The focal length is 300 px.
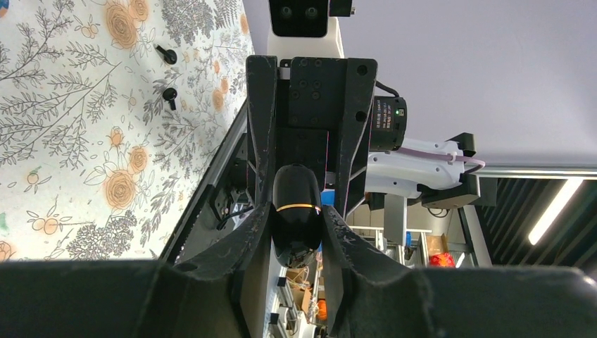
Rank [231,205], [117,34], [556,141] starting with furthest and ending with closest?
1. [556,141]
2. [231,205]
3. [117,34]

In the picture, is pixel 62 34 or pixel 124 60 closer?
pixel 62 34

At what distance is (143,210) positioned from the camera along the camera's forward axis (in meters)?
0.352

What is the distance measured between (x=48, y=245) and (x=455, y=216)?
5.030 m

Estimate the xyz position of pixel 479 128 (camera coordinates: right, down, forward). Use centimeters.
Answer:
(47.2, -11.5, 78.8)

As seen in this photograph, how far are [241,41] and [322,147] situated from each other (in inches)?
19.52

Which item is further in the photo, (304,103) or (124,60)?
(124,60)

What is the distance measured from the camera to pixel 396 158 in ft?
1.331

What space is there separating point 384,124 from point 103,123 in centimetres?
27.7

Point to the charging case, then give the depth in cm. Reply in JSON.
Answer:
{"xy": [296, 211], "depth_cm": 12.7}

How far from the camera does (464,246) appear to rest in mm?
4322

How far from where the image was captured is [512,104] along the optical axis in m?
0.729

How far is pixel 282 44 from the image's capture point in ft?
0.749

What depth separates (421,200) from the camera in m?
0.498

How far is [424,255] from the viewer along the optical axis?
13.387 feet

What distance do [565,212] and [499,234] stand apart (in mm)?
1162

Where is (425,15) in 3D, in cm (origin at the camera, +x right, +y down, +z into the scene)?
(26.2, -32.5, 62.5)

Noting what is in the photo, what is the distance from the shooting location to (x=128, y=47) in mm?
324
